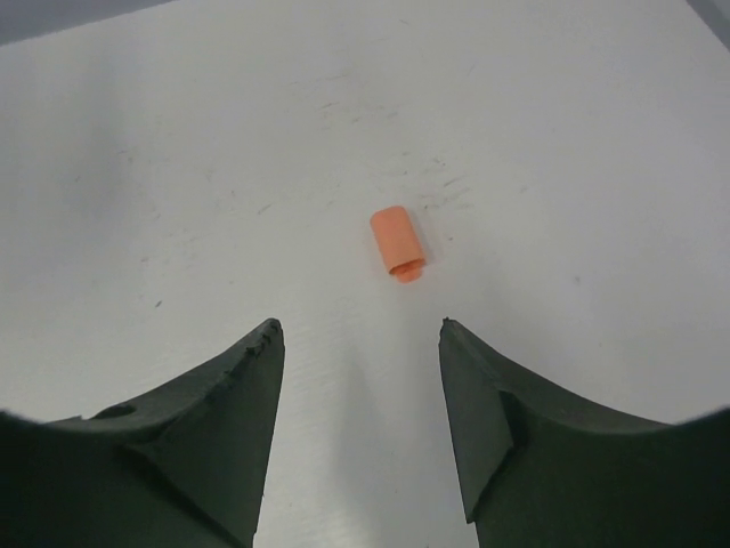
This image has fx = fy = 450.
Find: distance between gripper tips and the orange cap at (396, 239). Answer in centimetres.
12.1 cm
